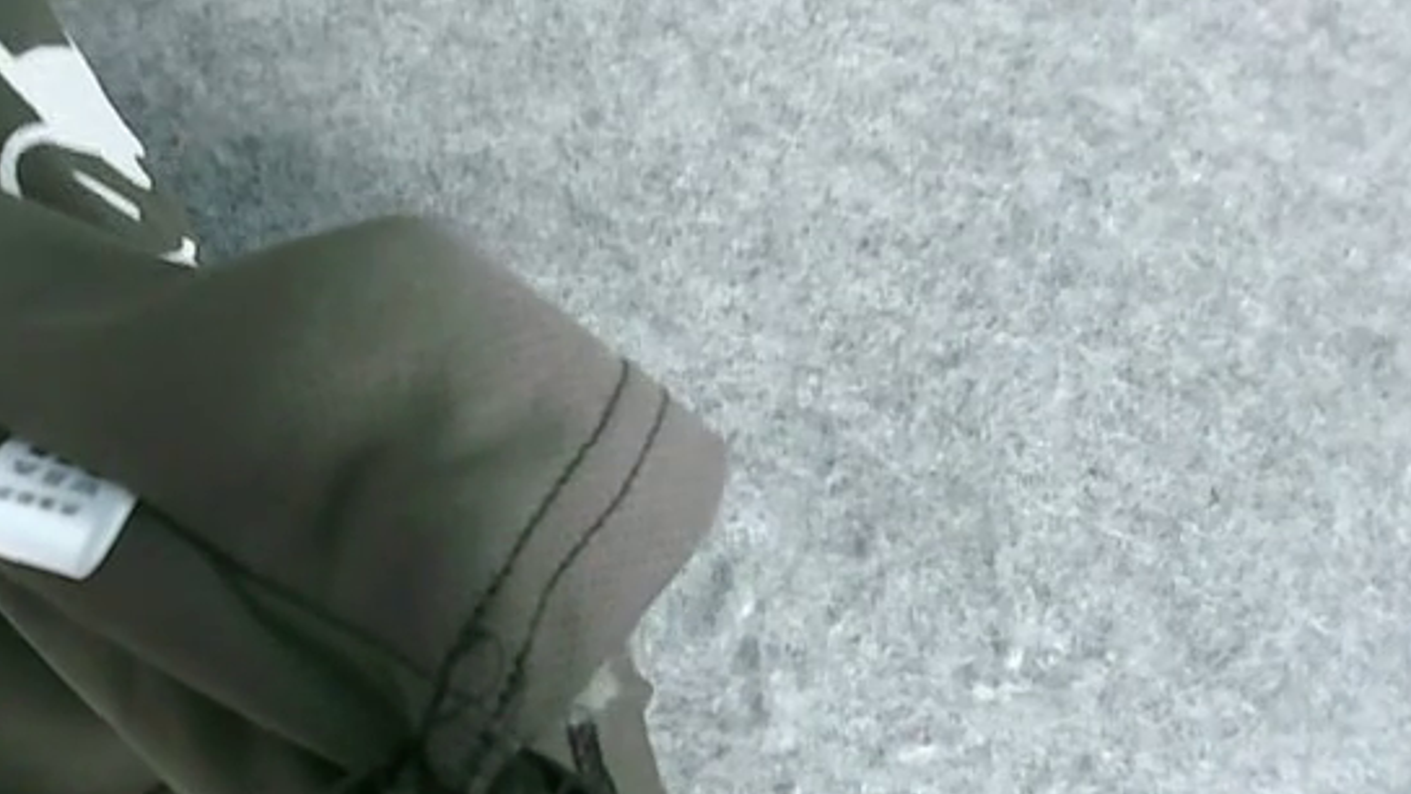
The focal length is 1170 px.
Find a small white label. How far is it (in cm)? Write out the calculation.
Position in the image: (35, 509)
Edges: (17, 563), (64, 462)
Span in the image = √((64 − 17)² + (563 − 462)²) = 111 px
Actual span ≈ 1.3 cm
Depth = focal length × actual span / span in the image = 1170 × 1.3 / 111 = 13.7 cm
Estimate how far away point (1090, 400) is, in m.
0.25
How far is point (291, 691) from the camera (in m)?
0.14
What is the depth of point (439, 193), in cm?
24.5
